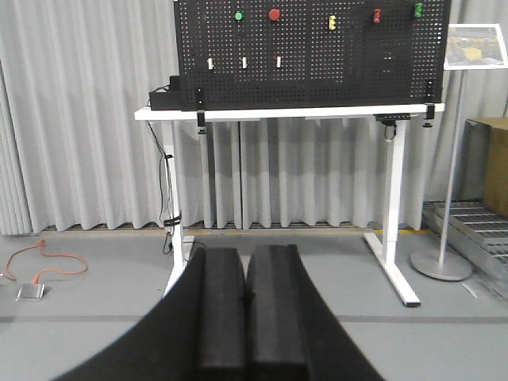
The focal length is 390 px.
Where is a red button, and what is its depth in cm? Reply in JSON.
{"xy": [274, 15], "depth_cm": 139.0}
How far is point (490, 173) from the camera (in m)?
2.103
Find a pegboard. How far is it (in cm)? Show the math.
Location: (251, 61)
Opposite edges: (178, 55), (444, 55)
Span in the image = 444 − 178 = 266 px
Real span ≈ 96.6 cm
Depth = focal length × real span / span in the image = 390 × 96.6 / 266 = 141.6 cm
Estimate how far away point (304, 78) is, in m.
1.464
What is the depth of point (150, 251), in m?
2.155
